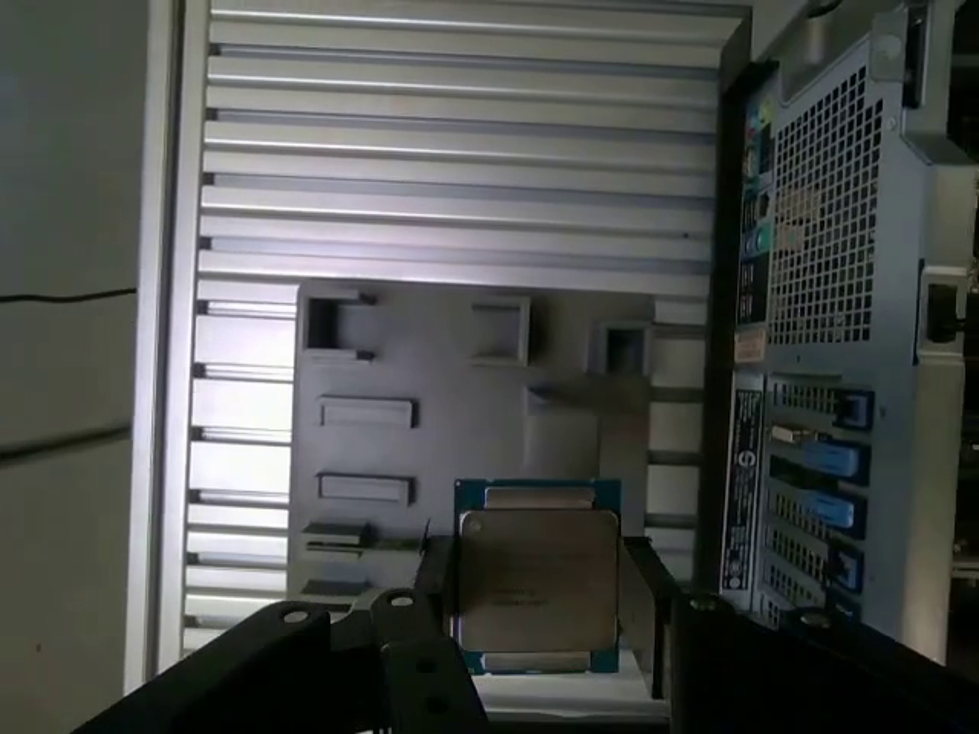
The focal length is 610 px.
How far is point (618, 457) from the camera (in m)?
0.37
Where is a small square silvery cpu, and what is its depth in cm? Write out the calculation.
Location: (539, 542)
Edges: (537, 480), (537, 672)
Apparent size = 672 − 480 = 192 px
Actual size ≈ 5.1 cm
Depth = focal length × actual size / apparent size = 610 × 5.1 / 192 = 16.2 cm
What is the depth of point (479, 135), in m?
0.37
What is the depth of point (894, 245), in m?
0.22
